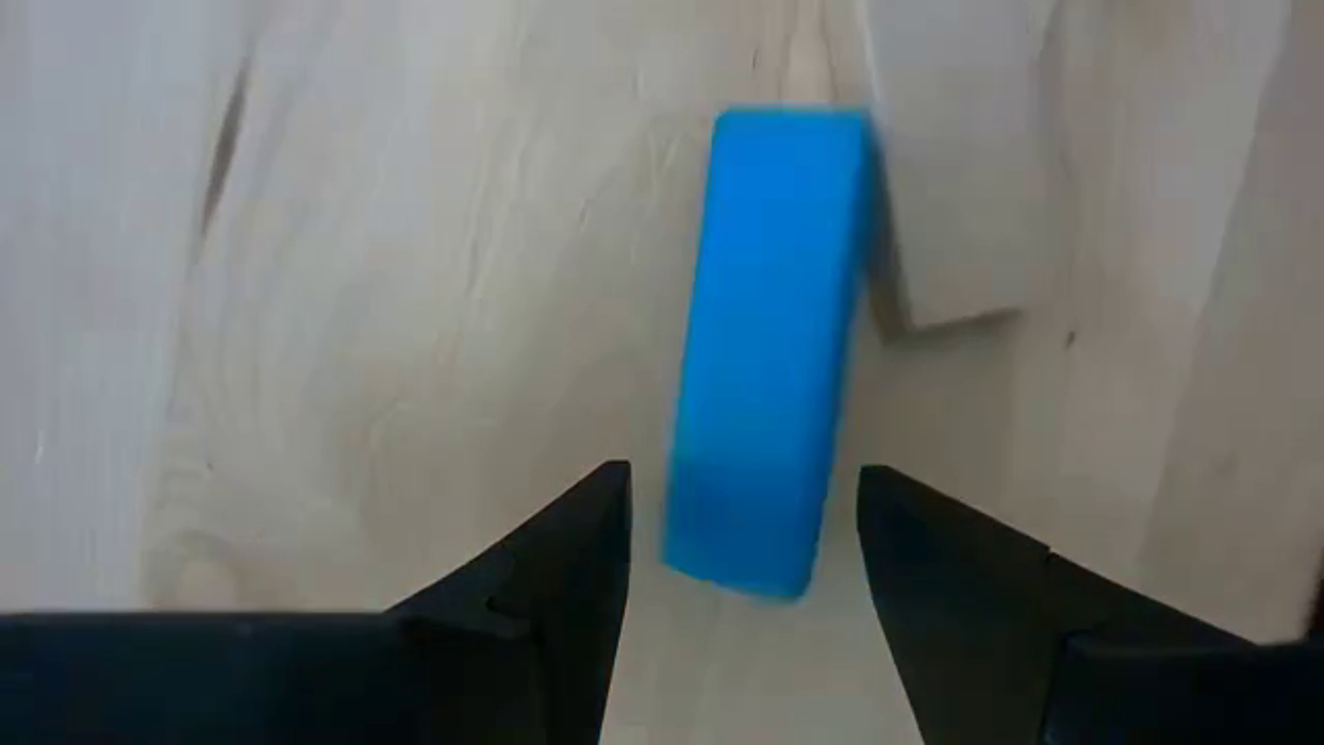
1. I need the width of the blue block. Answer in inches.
0.9 inches
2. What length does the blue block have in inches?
2.8 inches
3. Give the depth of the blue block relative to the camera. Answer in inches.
3.9 inches
